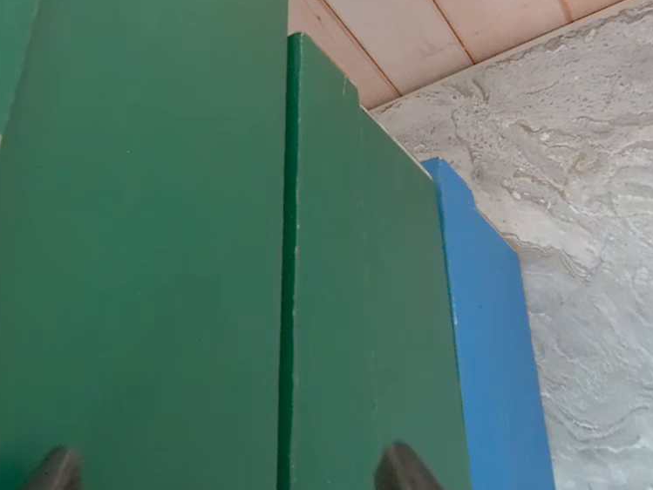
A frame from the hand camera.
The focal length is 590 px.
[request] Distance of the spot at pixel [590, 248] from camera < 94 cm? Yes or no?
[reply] yes
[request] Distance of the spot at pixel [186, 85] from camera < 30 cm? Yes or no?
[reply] yes
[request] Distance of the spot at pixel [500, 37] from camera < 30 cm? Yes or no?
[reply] no
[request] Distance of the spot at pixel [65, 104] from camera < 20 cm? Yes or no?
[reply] yes
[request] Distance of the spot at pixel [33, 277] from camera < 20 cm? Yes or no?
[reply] yes
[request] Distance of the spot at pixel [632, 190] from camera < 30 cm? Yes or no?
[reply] no
